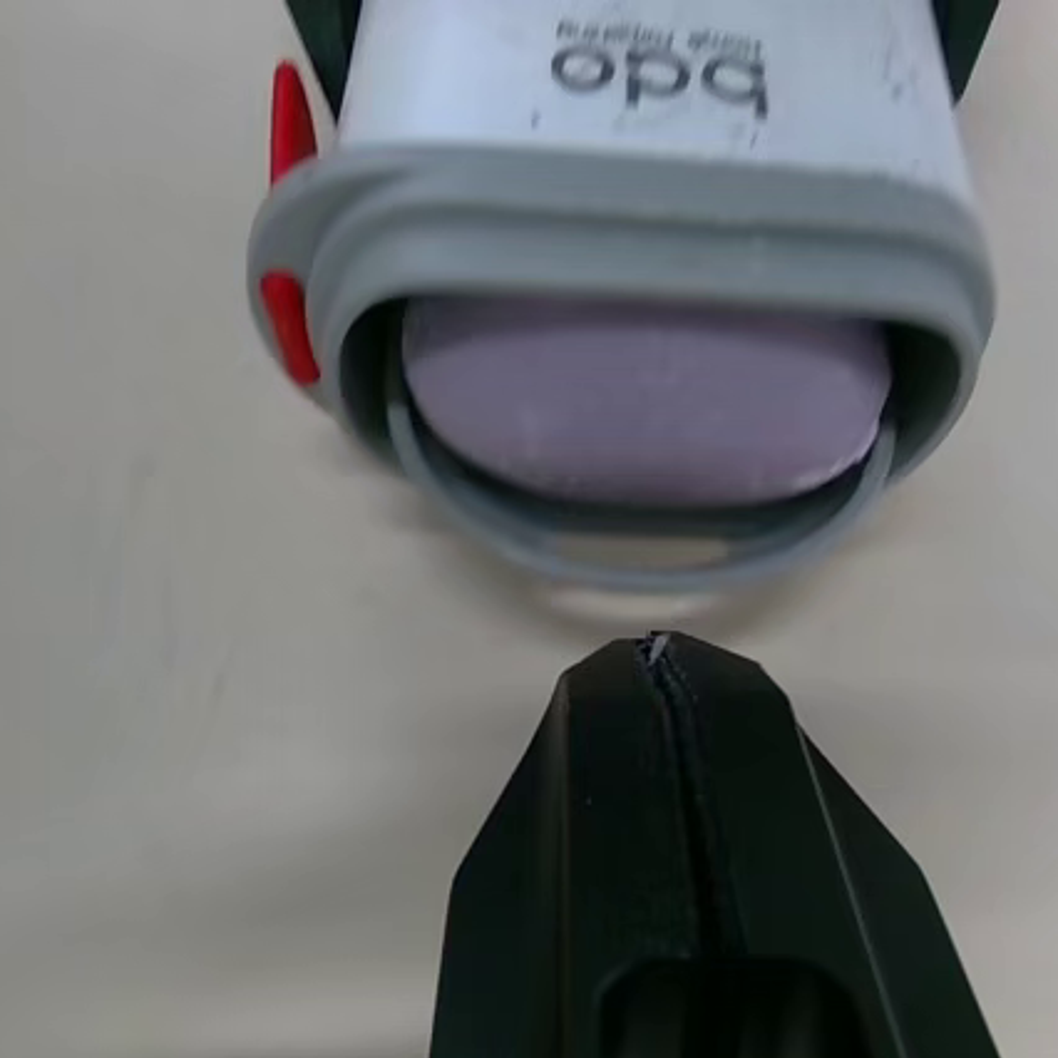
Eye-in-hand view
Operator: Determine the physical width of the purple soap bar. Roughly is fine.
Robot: For the purple soap bar, the width is 2 cm.
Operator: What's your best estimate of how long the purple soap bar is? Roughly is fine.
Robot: Measured end to end, the purple soap bar is approximately 5 cm.
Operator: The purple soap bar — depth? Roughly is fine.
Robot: The depth of the purple soap bar is 10 cm.
